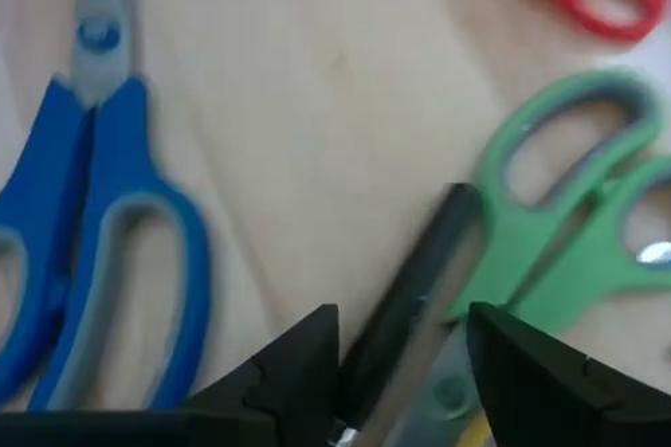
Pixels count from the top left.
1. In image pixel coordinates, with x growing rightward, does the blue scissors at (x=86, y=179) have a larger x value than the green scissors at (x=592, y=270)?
No
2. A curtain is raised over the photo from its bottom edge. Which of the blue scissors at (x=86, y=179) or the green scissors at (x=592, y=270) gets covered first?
The green scissors
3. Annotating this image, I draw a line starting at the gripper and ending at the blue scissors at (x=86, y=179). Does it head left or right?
Left
